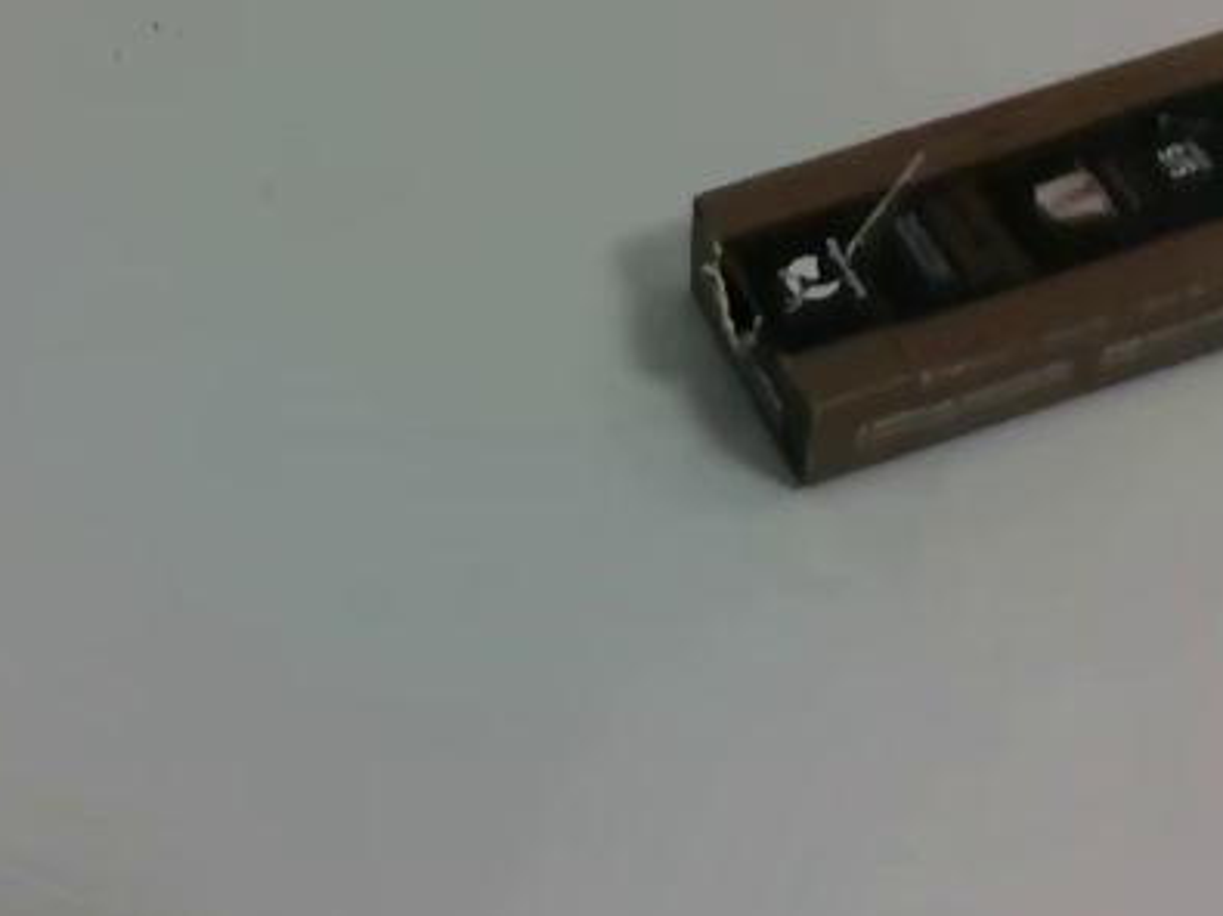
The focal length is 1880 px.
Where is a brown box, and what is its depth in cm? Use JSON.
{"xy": [1054, 258], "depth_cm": 42.0}
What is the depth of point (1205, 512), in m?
0.417
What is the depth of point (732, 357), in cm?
43.9
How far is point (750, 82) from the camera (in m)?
0.511
